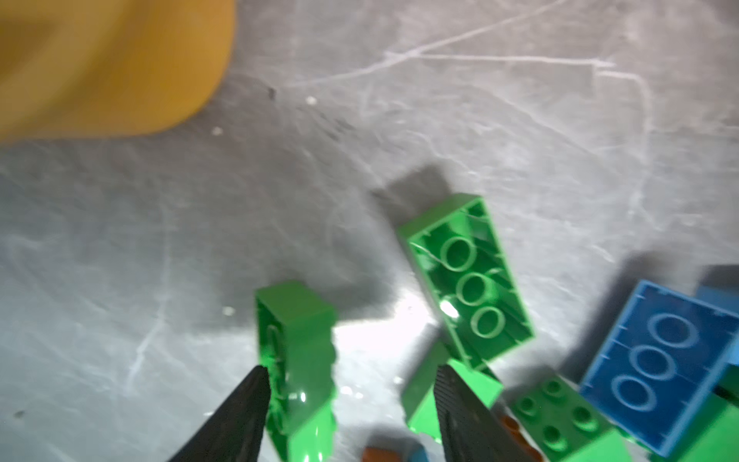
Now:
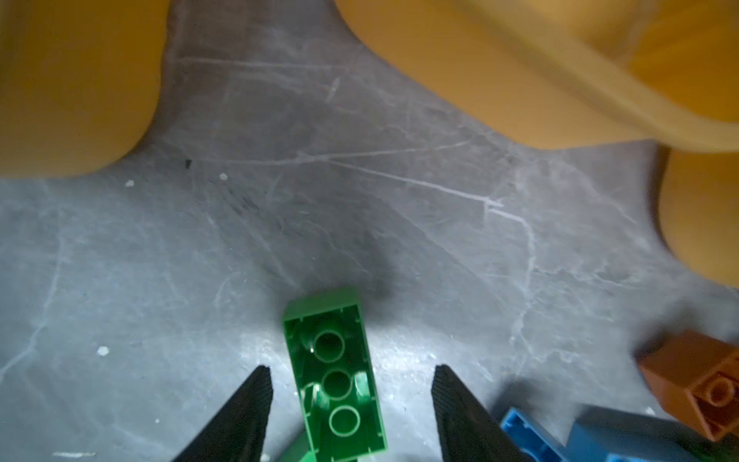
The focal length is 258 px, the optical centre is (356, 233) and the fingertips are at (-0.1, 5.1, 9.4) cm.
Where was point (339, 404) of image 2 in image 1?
[478, 307]
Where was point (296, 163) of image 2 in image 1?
[386, 66]
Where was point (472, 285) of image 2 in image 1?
[586, 164]
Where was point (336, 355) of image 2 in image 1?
[466, 261]
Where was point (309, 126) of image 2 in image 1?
[393, 18]
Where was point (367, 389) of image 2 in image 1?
[504, 285]
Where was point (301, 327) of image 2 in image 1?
[428, 241]
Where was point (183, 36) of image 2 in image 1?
out of view
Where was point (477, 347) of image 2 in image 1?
[595, 229]
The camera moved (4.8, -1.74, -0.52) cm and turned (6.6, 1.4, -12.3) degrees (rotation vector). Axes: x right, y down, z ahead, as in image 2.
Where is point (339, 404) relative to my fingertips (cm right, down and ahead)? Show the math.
Same point in image 1: (478, 307)
Lens distortion: small
Corrected for the turn = (478, 307) rotated by (-6.6, -1.4, 12.3) degrees = (454, 364)
Parallax in x = 454 − 339 = 115 px
Pixels from centre = 454 − 356 = 98 px
Depth = (focal length × move right − pixels from centre × move ahead) ÷ parallax = (258 × 4.8 − 98 × (-0.52)) ÷ 115 = (1238.4 − (-50.96)) ÷ 115 = 1289.36 ÷ 115 = 11.2 cm
Right of the camera ≈ -0.7 cm
Down from the camera ≈ 6.9 cm
From the fingertips = (right, down, depth) − fingertips = (-0.7, 6.9, 11.2) − (-0.1, 5.1, 9.4) = (-0.6, 1.8, 1.8) cm
Would the fingertips close on that exact spot? no
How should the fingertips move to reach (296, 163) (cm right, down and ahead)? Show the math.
Same point in image 1: (386, 66)
Lens distortion: small
Corrected for the turn = (386, 66) rotated by (-6.6, -1.4, 12.3) degrees = (408, 114)
Parallax in x = 408 − 296 = 112 px
Pixels from centre = 408 − 356 = 52 px
Depth = (focal length × move right − pixels from centre × move ahead) ÷ parallax = (258 × 4.8 − 52 × (-0.52)) ÷ 112 = (1238.4 − (-27.04)) ÷ 112 = 1265.44 ÷ 112 = 11.3 cm
Right of the camera ≈ -2.6 cm
Down from the camera ≈ -2.9 cm
From the fingertips = (right, down, depth) − fingertips = (-2.6, -2.9, 11.3) − (-0.1, 5.1, 9.4) = (-2.5, -8.0, 1.9) cm
Would the fingertips close on that exact spot? no
